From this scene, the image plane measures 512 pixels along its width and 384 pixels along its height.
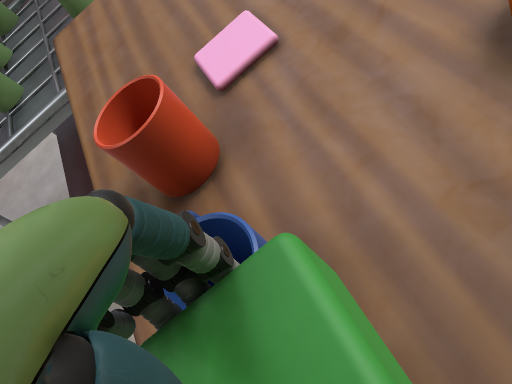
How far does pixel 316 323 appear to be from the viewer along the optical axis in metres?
0.169

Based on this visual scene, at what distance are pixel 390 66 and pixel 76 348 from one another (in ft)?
1.243

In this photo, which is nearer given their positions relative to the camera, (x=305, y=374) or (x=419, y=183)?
(x=305, y=374)

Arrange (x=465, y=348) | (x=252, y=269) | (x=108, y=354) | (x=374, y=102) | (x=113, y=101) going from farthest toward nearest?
(x=113, y=101) > (x=374, y=102) > (x=465, y=348) > (x=252, y=269) > (x=108, y=354)

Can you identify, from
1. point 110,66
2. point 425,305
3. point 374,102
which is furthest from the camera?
point 110,66

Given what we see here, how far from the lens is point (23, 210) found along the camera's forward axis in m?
2.304

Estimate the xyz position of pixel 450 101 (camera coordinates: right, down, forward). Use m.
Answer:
(0.145, -0.067, 0.364)

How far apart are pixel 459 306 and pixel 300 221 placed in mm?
134

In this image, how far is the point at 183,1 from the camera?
685 mm

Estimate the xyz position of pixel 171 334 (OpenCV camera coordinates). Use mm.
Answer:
(-35, 59, 202)

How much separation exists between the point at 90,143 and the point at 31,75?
0.897 m

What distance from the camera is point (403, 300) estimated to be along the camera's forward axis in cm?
30.7

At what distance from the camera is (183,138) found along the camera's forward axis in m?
0.427

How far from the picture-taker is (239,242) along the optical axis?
0.326 metres

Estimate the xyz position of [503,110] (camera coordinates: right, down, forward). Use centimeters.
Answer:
(17.0, -5.6, 33.7)

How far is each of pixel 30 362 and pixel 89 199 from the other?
5.6 cm

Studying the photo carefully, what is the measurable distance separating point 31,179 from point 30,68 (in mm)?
1157

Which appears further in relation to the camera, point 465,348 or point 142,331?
point 142,331

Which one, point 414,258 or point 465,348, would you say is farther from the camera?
point 414,258

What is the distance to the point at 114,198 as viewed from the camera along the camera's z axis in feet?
0.457

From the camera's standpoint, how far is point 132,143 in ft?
1.321

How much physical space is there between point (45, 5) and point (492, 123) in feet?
5.411

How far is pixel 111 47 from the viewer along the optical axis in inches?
28.90
